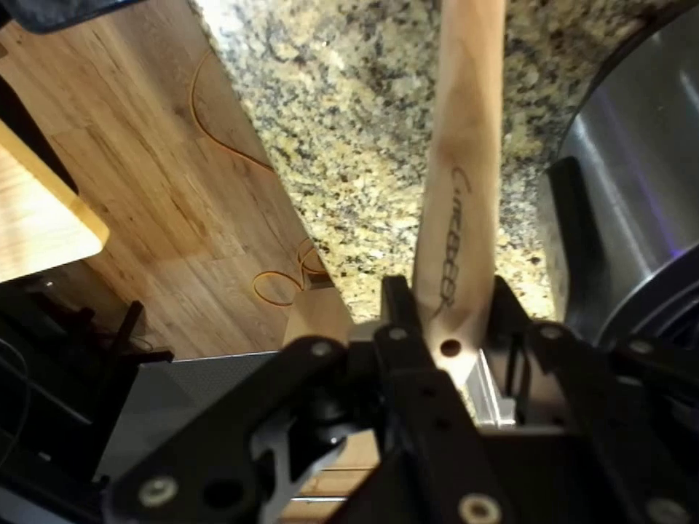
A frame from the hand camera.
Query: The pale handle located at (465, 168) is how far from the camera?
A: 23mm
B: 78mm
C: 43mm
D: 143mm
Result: D
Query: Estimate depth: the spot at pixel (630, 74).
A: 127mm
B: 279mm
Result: B
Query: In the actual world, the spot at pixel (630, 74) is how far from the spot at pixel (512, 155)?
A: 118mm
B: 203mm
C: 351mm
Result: A
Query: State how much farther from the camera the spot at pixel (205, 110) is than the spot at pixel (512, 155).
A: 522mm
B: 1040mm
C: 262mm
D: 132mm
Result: B
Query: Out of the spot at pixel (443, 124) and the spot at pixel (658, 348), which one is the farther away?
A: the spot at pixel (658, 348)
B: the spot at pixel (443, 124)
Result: B
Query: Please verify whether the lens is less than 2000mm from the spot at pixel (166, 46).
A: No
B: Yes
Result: B
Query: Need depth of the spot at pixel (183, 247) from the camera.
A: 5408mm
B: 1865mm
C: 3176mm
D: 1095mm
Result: B
